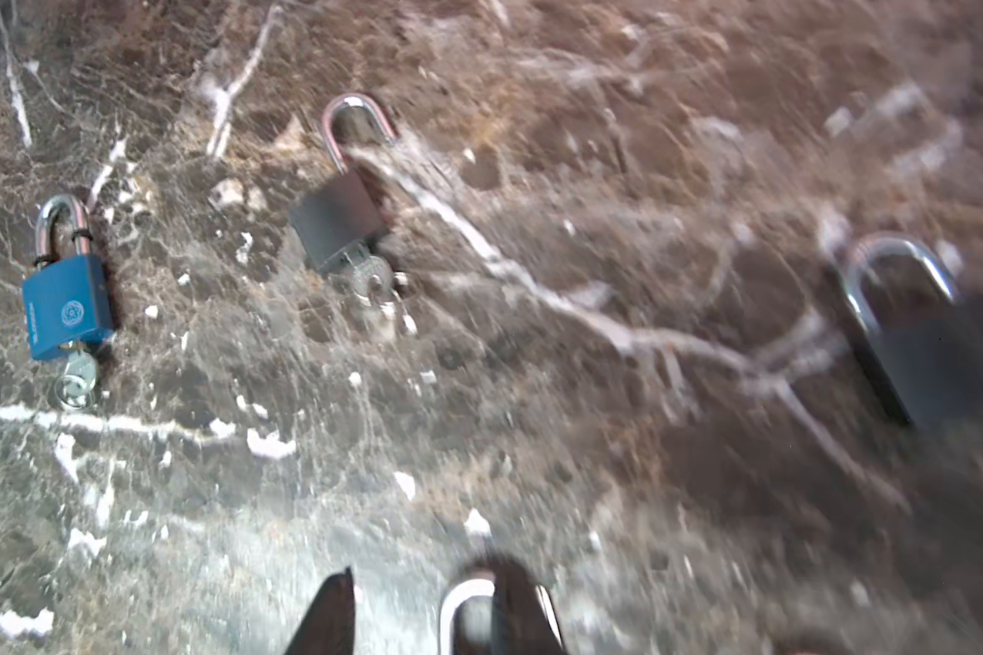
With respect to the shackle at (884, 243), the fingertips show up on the left side of the frame.
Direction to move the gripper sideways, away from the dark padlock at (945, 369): left.
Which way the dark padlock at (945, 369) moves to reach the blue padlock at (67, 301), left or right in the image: left.
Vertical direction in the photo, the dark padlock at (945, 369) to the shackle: up.
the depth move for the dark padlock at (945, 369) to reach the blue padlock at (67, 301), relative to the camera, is farther
